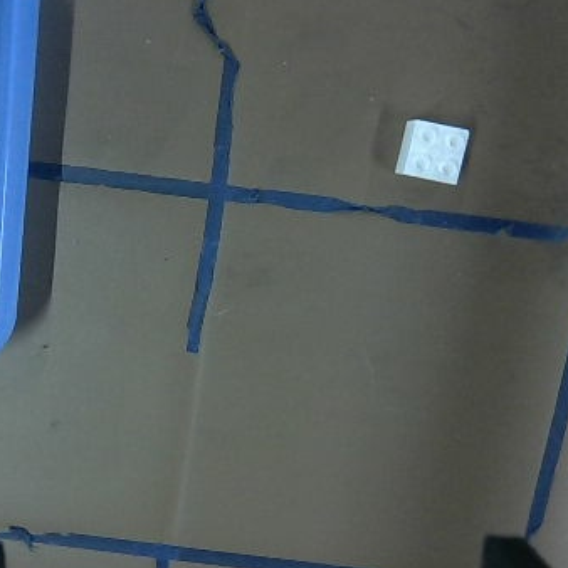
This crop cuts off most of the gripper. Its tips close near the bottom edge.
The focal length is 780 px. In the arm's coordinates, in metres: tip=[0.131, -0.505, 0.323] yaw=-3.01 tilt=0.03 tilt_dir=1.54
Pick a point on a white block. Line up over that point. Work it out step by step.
White block: pixel (434, 148)
Going straight down, the gripper lands at: (205, 305)
Gap right in the image ≈ 0.132 m
Gap up in the image ≈ 0.093 m
Image right, in the arm's axes = (cos(yaw), sin(yaw)) = (cos(-3.01), sin(-3.01)) = (-0.991, -0.131)
Image up, in the arm's axes = (-sin(yaw), cos(yaw)) = (0.131, -0.991)
Move = gap right * image right + gap up * image up = 0.132 * (-0.991, -0.131) + 0.093 * (0.131, -0.991) = (-0.119, -0.109) m
Target = tip + move = (0.131, -0.505) + (-0.119, -0.109) = (0.012, -0.614) m
Distance to move = sqrt((-0.119)^2 + (-0.109)^2) = 0.161 m
Already lined up (within 0.02 m)? 0.161 >= 0.02, so no
